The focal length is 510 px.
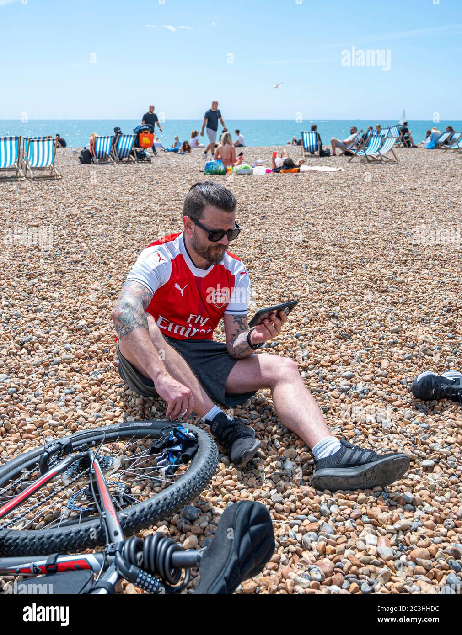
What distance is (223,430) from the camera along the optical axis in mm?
2609

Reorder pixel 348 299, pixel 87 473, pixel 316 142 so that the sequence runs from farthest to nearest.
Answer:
pixel 316 142, pixel 348 299, pixel 87 473

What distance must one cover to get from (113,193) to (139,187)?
2.85 ft

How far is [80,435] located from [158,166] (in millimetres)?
12221

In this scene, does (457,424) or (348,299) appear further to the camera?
(348,299)

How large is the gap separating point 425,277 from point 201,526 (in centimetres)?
400

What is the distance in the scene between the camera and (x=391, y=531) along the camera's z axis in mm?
2143

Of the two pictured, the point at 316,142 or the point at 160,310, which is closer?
the point at 160,310

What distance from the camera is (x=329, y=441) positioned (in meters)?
2.43

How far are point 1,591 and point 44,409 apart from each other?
1269 mm

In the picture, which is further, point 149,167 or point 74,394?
point 149,167

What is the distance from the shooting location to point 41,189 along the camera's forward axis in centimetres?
956

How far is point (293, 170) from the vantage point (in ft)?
41.5

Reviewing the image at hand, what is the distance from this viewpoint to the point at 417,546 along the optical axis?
6.77 feet

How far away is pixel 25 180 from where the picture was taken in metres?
10.8

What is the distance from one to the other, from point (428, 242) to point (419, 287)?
5.75ft

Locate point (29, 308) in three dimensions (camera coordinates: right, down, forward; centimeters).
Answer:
(-173, -8, 437)

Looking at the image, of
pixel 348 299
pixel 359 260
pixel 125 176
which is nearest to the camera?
pixel 348 299

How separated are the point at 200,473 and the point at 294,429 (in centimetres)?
70

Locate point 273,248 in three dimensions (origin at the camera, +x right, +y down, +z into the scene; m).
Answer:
(0.52, -0.84, 6.21)

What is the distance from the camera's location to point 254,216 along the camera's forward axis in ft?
25.4

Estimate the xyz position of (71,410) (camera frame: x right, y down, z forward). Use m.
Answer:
(-0.93, 0.55, 2.98)

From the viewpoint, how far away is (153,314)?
2912mm
